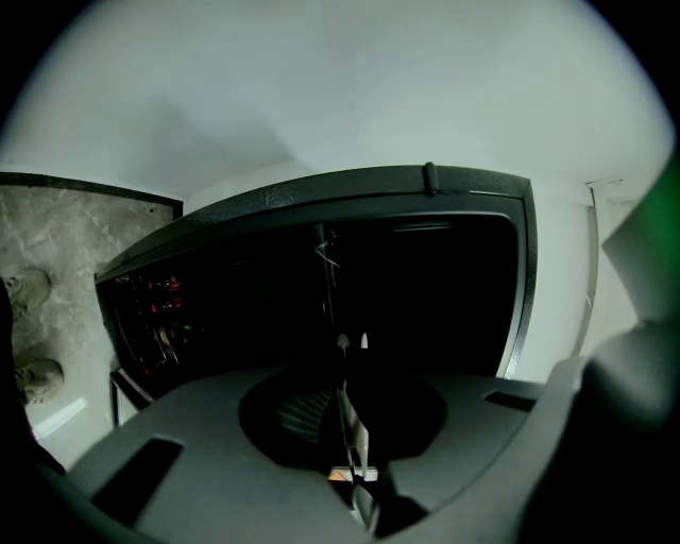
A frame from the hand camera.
Seen from the camera, point (303, 215) lies at a depth of 10.0 centimetres.
The z-distance from the camera to point (385, 210) is 9.4 centimetres.
Relative to the camera, point (468, 199) sits at a depth of 8.7 centimetres.
The distance between the lens and point (401, 204) is 9.3 centimetres.
The distance from point (303, 215) to point (354, 179) is 4.0 centimetres.
Along the camera's viewing axis, point (354, 179) is 9.3 centimetres out.
Point (415, 169) lies at roughly 8.8 centimetres from the camera.
